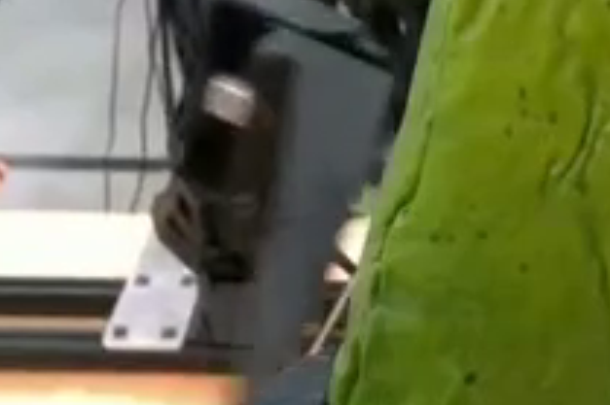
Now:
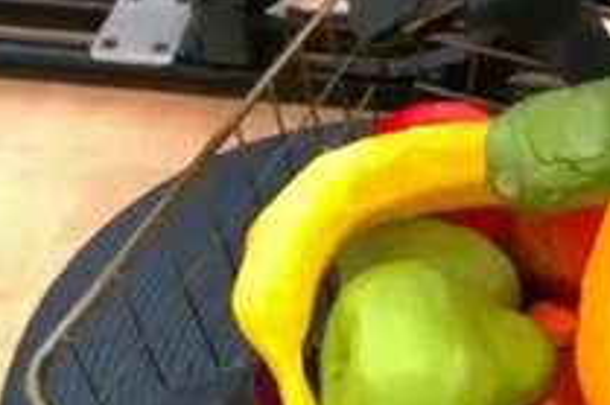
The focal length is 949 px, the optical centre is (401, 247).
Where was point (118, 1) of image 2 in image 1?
[125, 287]
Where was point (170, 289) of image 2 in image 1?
out of view
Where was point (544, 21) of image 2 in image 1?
hidden
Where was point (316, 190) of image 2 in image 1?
out of view
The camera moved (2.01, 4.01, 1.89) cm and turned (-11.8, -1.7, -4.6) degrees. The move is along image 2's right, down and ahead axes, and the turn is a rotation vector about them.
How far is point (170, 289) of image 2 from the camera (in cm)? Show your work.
Same point in image 1: out of view, so can't triangulate
Estimated depth ≈ 45.9 cm
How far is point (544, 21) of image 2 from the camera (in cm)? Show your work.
Same point in image 1: hidden, so can't triangulate
Estimated depth ≈ 31.3 cm
